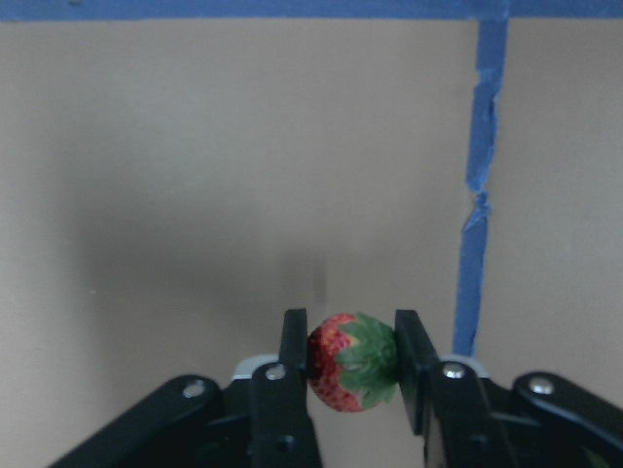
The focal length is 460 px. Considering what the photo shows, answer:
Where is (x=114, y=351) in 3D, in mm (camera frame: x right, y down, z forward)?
(-83, 48, 183)

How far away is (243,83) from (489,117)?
0.283 feet

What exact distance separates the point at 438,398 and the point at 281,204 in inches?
3.58

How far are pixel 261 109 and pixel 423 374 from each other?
0.101m

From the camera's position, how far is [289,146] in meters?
0.162

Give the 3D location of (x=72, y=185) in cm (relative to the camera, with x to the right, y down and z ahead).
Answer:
(-9.0, -1.7, 16.5)

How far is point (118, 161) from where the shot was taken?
6.40 inches

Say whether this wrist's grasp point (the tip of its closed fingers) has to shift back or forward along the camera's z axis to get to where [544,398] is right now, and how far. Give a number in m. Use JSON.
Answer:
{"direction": "back", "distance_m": 0.059}

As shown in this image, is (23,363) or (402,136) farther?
(23,363)

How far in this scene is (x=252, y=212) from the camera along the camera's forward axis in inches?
6.62

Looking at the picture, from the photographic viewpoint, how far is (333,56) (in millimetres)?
154

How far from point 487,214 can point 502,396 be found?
0.077 metres

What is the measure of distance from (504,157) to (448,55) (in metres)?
0.041

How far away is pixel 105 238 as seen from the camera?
0.559 ft

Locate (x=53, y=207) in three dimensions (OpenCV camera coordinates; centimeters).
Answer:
(-9.8, -0.9, 16.7)

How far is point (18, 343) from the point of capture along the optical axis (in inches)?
7.15

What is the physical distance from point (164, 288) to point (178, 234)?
0.89 inches

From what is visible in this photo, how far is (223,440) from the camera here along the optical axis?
0.102 m

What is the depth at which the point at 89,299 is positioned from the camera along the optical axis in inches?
6.97

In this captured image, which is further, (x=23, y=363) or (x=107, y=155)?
(x=23, y=363)

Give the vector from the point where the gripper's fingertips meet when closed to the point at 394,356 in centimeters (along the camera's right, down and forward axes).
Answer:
(1.3, 0.1, -1.2)

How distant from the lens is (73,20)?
0.491ft

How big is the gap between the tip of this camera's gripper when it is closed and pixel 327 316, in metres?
0.023

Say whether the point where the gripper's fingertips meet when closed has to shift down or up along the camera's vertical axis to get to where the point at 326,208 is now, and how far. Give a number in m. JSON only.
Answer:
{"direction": "up", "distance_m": 0.047}
